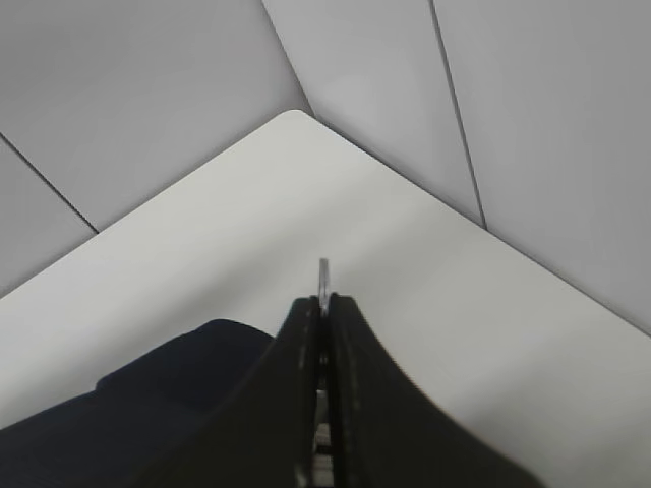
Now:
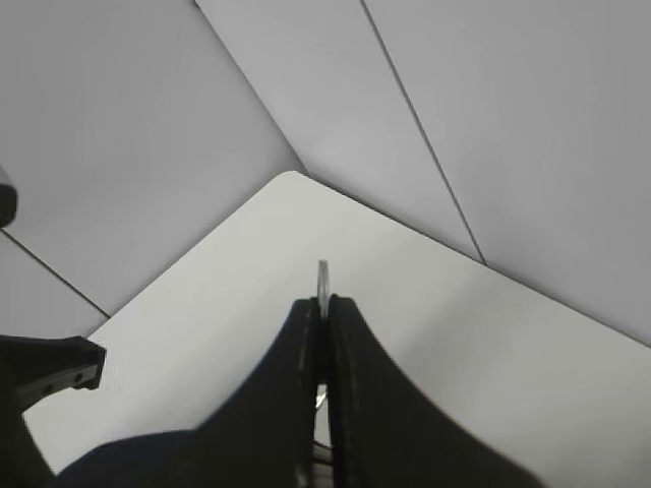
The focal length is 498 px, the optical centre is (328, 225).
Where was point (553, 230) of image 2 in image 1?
[570, 204]
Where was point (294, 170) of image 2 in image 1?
[300, 109]
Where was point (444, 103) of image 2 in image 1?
[484, 58]
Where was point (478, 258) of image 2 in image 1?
[480, 222]
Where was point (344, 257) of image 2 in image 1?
[344, 205]
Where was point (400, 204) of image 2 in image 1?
[409, 159]
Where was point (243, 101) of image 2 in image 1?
[258, 28]
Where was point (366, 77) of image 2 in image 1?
[403, 20]
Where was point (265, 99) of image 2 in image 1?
[282, 30]
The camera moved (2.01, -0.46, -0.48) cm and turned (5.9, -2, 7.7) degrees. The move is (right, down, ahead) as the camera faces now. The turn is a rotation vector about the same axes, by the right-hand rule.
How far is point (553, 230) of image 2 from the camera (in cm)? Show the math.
Same point in image 1: (570, 204)
Lens distortion: small
With the camera's turn undone = (570, 204) rotated by (-5.9, 2, -7.7) degrees = (590, 221)
Shift in x = 590 - 553 = 37 px
Pixels from centre = 590 - 328 = 262 px
Depth = (focal length · move right - pixels from centre · move ahead) / shift = (498 · 2.01 - 262 · (-0.48)) / 37 = (1000.98 - (-125.76)) / 37 = 1126.74 / 37 = 30.5 cm
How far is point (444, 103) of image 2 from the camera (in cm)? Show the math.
Same point in image 1: (484, 58)
Lens distortion: small
With the camera's turn undone = (484, 58) rotated by (-5.9, 2, -7.7) degrees = (478, 92)
Shift in x = 478 - 444 = 34 px
Pixels from centre = 478 - 328 = 150 px
Depth = (focal length · move right - pixels from centre · move ahead) / shift = (498 · 2.01 - 150 · (-0.48)) / 34 = (1000.98 - (-72)) / 34 = 1072.98 / 34 = 31.6 cm
